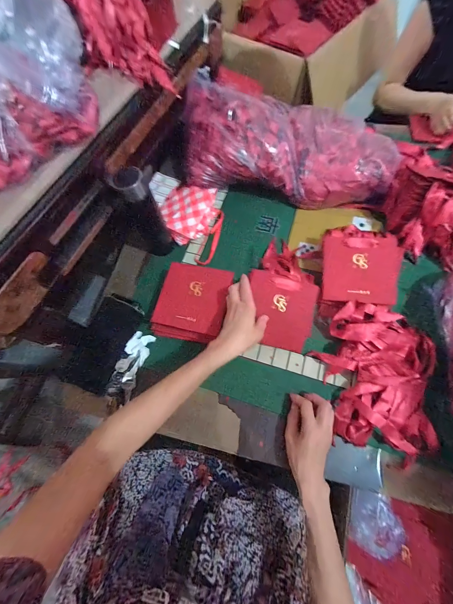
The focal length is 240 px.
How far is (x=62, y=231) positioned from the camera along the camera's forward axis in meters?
0.410

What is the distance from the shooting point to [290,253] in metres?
0.585

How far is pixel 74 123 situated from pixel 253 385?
54.4cm

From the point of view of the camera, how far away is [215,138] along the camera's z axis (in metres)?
0.566

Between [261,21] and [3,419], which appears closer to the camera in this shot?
[261,21]

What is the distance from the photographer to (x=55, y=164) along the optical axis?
377 mm

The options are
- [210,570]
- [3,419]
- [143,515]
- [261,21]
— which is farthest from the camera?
[3,419]

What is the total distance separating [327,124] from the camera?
612mm

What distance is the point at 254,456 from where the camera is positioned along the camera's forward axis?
43.7 centimetres

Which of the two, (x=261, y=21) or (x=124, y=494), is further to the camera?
(x=261, y=21)

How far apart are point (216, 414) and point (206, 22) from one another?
903 mm

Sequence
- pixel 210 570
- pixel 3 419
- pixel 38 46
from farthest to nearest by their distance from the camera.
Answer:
pixel 3 419 → pixel 210 570 → pixel 38 46

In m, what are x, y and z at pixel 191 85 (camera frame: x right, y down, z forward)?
(-0.083, -0.514, 0.569)

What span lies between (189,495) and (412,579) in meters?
0.608

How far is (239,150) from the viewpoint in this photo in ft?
1.831

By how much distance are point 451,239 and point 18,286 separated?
0.821m

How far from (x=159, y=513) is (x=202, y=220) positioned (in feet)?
2.013

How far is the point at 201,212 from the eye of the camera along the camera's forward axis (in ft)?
1.924

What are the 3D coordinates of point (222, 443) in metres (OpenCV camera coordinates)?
(-0.007, 0.263, 0.446)

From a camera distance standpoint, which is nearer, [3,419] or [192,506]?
[192,506]

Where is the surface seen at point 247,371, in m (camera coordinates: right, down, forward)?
(0.043, 0.143, 0.492)

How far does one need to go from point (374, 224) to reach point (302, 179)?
0.699ft

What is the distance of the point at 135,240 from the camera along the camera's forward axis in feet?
1.827
